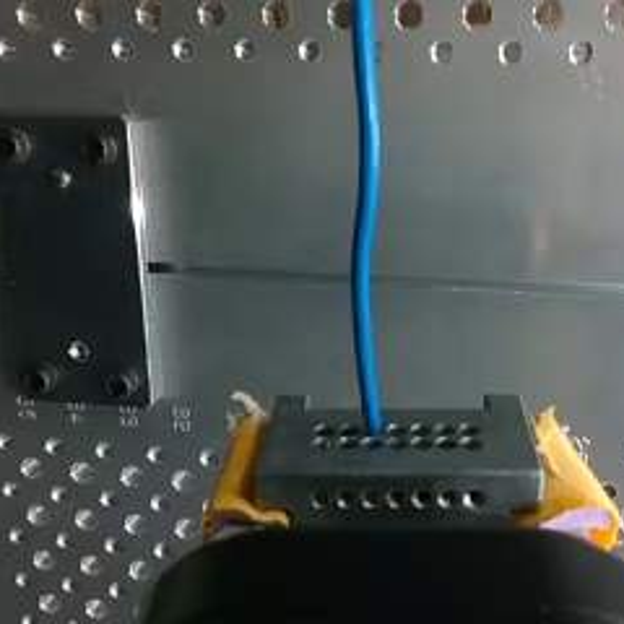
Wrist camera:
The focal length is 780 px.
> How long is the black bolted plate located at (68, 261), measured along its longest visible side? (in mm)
Approximately 97 millimeters.
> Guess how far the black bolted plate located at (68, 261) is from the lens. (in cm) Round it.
It's about 27 centimeters away.
